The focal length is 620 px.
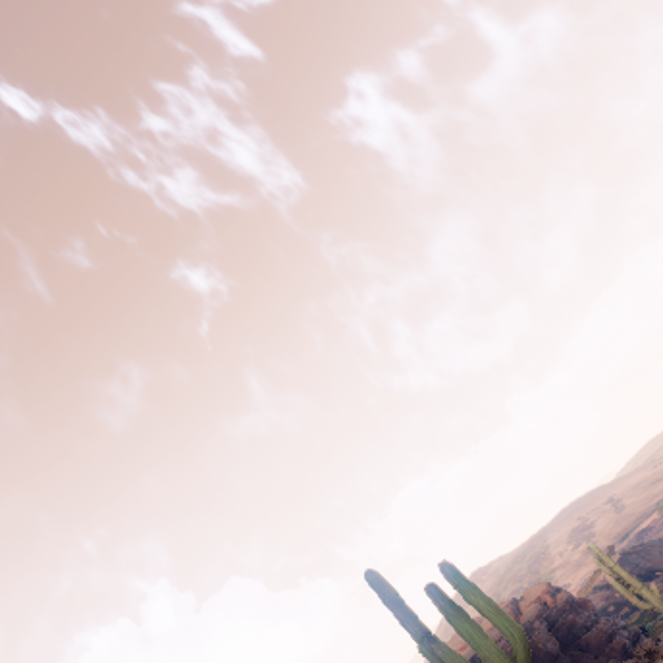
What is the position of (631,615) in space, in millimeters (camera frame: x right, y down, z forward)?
(14861, 14116, 29002)

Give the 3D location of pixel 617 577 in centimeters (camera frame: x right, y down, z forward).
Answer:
(1067, 918, 2190)

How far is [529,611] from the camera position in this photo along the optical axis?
67.4 feet

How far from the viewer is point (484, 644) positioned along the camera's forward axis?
286 inches

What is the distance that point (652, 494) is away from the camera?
6678cm

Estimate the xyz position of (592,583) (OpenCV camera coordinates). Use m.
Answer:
(14.99, 14.46, 33.72)

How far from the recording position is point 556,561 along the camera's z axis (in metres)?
69.0

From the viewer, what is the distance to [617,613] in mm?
30225

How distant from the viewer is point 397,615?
8269 millimetres

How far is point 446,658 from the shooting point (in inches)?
294

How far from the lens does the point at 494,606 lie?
7384mm

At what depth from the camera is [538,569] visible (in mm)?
70508
